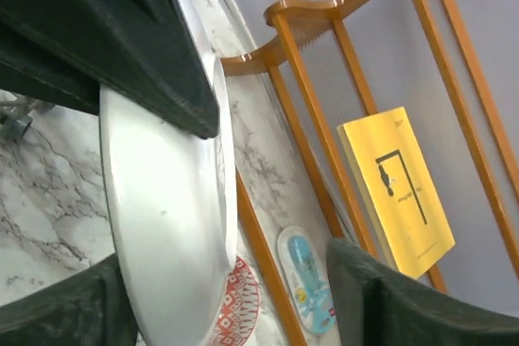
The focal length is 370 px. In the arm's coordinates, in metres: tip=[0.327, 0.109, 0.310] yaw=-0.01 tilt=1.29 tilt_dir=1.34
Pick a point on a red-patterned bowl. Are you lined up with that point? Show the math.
Red-patterned bowl: pixel (238, 315)
Spot straight below the gripper: (61, 294)
Error right in the picture: about 0.191 m
Error up in the picture: about -0.017 m
Picture right, in the arm's axes = (cos(yaw), sin(yaw)) = (cos(-0.01), sin(-0.01)) = (1.000, -0.010)
Picture up, in the arm's axes = (-sin(yaw), cos(yaw)) = (0.010, 1.000)
Move = error right * picture right + error up * picture up = 0.191 * (1.000, -0.010) + (-0.017) * (0.010, 1.000) = (0.191, -0.019) m
Target = tip + move = (0.327, 0.109) + (0.191, -0.019) = (0.518, 0.090) m
Length of the move = sqrt(0.191^2 + (-0.019)^2) = 0.192 m
Lined up (within 0.02 m)? 0.192 >= 0.02, so no
